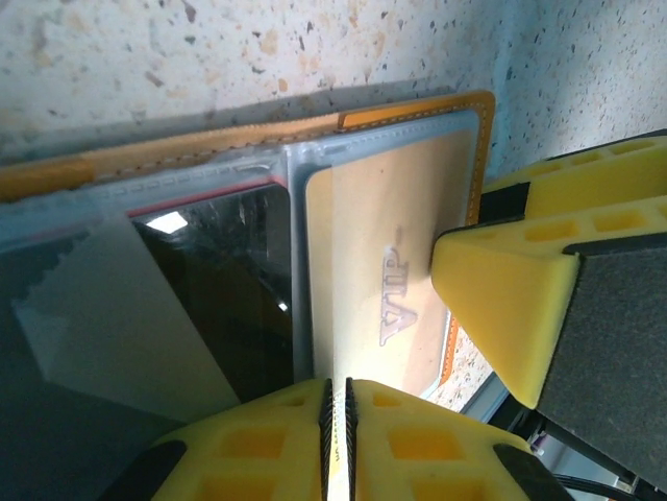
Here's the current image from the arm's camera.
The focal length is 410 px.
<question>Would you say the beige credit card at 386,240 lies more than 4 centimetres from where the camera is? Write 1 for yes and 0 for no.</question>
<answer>1</answer>
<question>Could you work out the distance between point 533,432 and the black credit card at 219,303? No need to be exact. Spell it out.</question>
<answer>Twenty-eight centimetres.</answer>
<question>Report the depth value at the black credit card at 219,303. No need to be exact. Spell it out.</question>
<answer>Seven centimetres.</answer>
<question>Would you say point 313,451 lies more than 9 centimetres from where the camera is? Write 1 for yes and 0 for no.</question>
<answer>0</answer>
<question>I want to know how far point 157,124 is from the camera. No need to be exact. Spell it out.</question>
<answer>Six centimetres.</answer>
